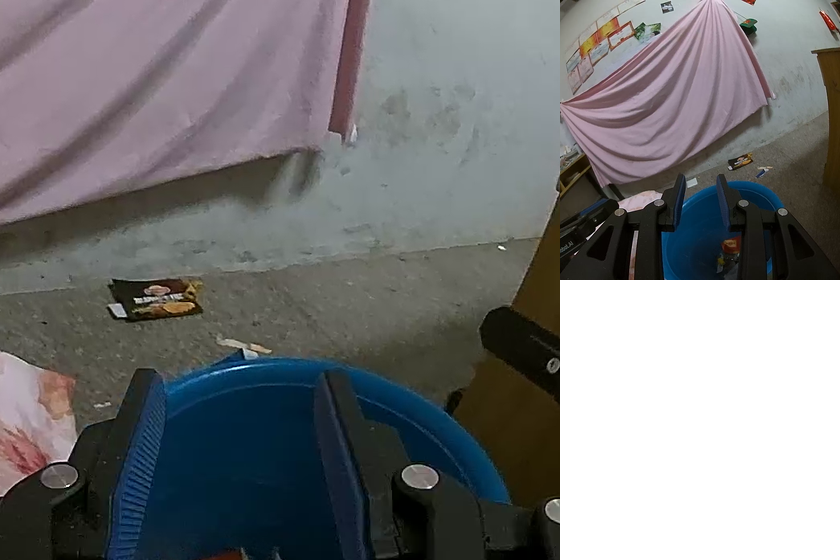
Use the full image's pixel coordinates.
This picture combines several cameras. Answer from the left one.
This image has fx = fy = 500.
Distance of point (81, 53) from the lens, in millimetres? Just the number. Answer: 794
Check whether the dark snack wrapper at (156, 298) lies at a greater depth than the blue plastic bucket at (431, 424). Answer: yes
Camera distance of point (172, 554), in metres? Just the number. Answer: 0.401
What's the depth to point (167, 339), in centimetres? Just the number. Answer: 106.2
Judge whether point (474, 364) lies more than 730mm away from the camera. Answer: yes
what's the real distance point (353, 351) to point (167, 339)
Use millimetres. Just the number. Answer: 441
